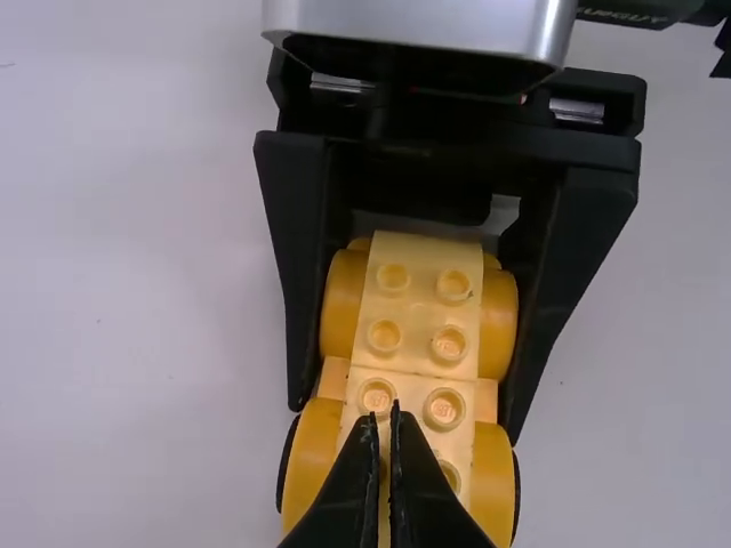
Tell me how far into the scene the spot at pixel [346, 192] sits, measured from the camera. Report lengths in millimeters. about 148 mm
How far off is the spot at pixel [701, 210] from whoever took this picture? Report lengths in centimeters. about 18.4 cm
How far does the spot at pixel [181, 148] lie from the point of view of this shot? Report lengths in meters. about 0.191 m
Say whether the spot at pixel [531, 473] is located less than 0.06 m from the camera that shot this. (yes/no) no
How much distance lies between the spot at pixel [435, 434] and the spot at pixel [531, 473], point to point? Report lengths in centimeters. about 5.4 cm
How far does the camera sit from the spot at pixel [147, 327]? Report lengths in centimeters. about 15.3 cm
